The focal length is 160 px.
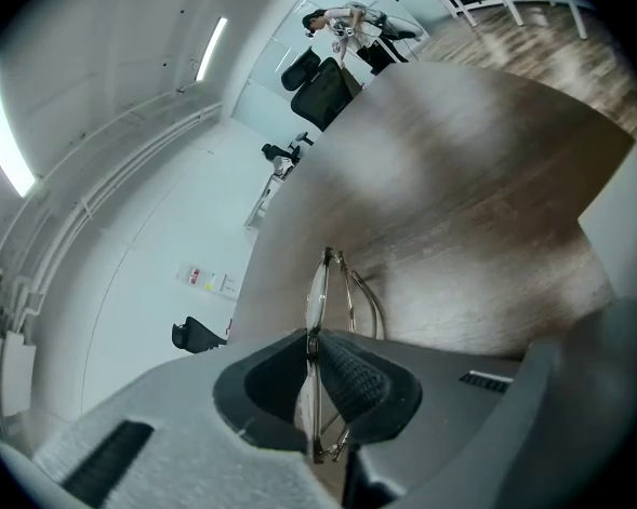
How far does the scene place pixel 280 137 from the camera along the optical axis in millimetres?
3541

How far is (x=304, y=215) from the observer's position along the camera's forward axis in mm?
330

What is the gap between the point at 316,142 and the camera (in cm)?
53.8

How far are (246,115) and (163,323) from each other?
4496mm

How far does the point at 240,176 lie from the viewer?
2.850 metres

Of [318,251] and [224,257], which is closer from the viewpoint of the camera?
[318,251]

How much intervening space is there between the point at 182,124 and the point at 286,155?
234.5 cm

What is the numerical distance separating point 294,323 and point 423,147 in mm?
258

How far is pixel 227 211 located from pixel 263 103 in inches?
109.36

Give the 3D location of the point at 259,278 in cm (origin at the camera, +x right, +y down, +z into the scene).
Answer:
(-16.0, 6.5, 42.6)

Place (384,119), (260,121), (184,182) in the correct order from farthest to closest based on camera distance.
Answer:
(260,121) → (184,182) → (384,119)

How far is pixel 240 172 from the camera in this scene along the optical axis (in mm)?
2886

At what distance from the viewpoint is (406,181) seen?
0.480 feet

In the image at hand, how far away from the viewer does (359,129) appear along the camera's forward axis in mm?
282

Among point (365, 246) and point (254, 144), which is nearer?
point (365, 246)

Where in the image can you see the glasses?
(319, 292)

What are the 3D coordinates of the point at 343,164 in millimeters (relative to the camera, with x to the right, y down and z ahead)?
(47, -164, 276)

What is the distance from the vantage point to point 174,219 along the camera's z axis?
185.4cm
